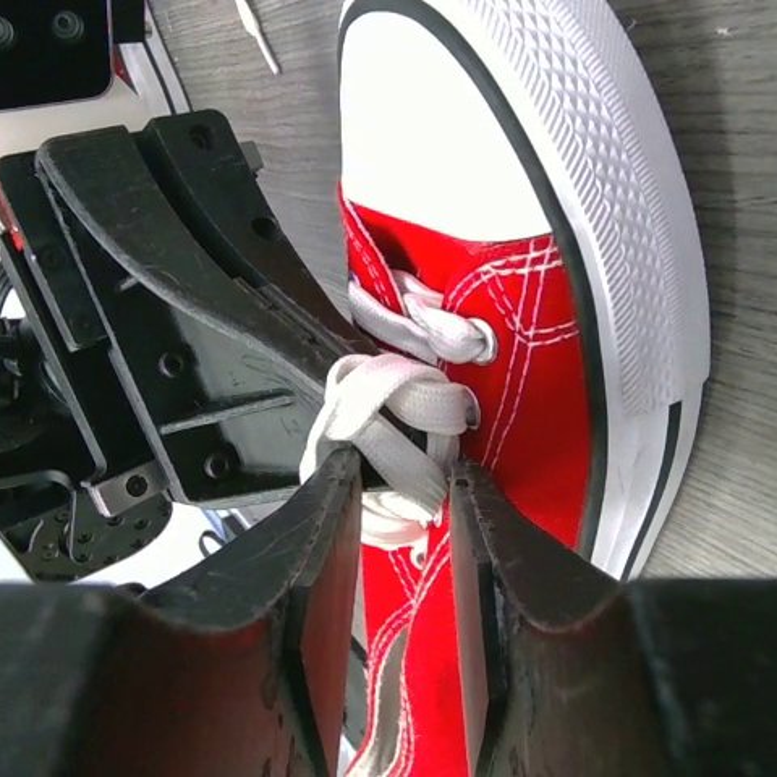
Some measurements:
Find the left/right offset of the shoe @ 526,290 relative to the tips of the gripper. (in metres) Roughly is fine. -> 0.02 m right, approximately.
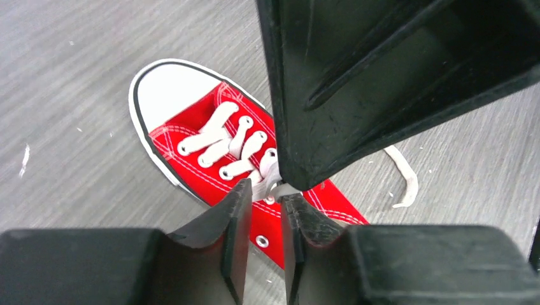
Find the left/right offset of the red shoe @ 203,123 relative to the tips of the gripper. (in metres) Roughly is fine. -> 0.04 m left, approximately.
